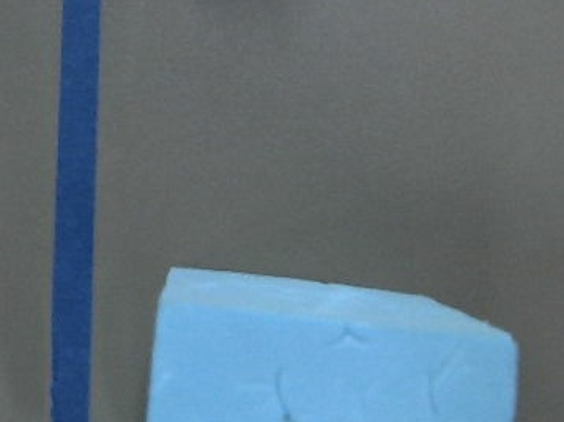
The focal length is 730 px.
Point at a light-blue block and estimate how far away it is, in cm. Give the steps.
Location: (300, 391)
Opposite edges: (151, 384), (514, 407)
Size in the image = sqrt((514 - 151)^2 + (407 - 384)^2) = 364 px
Actual size ≈ 6.0 cm
Distance = focal length * actual size / size in the image = 730 * 6.0 / 364 = 12.0 cm
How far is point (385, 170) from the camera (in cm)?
18.3
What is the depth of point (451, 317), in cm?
13.8
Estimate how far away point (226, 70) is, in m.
0.186
